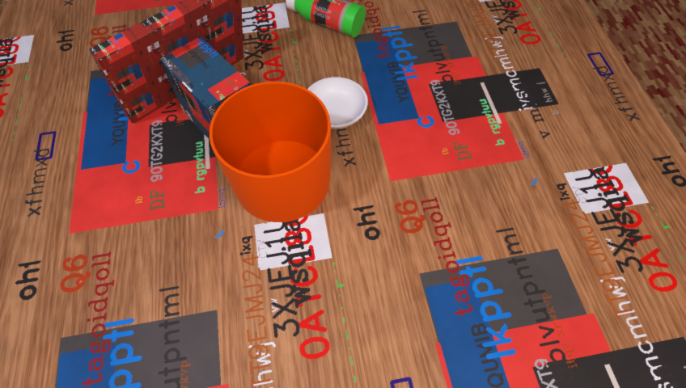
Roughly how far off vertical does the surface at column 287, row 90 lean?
About 1 deg.
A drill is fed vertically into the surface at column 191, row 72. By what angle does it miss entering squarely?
About 0 deg.
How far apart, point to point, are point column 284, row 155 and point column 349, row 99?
About 0.116m.
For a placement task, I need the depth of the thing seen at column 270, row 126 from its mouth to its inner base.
About 0.096m.
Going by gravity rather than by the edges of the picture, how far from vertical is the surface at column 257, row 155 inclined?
About 90 deg.
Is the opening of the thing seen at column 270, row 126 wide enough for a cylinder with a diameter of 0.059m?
Yes.
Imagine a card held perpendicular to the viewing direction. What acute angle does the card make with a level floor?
About 30 deg.
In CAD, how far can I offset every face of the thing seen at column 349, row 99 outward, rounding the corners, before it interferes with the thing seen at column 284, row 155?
About 0.021m.
